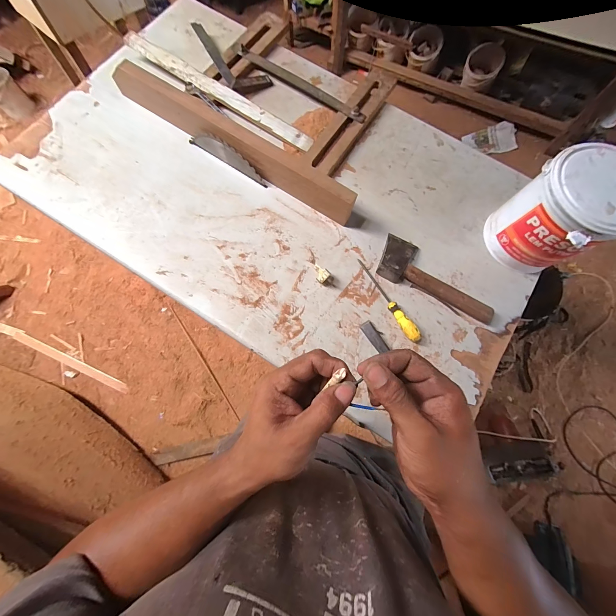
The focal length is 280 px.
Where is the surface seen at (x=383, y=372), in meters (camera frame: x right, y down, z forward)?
(0.061, 0.052, 0.231)

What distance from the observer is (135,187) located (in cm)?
63.3

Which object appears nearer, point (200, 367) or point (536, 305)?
point (536, 305)

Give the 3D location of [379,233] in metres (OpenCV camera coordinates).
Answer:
(0.168, -0.173, 0.661)

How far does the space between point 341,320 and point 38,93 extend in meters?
2.268

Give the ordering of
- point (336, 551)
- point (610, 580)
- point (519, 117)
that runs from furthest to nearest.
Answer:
1. point (519, 117)
2. point (610, 580)
3. point (336, 551)

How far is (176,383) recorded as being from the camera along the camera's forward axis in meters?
1.247

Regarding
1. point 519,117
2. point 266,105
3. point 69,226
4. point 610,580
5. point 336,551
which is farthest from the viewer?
point 519,117

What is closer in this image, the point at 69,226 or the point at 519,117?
the point at 69,226

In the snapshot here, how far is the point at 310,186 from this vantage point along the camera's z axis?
587mm

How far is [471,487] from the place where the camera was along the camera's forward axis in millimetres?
209

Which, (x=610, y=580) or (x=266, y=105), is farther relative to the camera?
(x=610, y=580)

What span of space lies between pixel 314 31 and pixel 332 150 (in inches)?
63.23

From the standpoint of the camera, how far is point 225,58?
710mm

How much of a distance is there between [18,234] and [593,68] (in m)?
2.823

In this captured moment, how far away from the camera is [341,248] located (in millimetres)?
649

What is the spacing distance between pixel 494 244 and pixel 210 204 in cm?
65.3

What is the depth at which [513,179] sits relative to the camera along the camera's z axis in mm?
706

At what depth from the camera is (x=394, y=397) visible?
224mm

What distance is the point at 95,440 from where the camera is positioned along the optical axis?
1.028 m

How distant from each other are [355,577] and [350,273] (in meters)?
0.506

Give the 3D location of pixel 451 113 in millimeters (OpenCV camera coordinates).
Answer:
(819, -1112, 1617)

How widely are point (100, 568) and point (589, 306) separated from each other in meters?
1.882
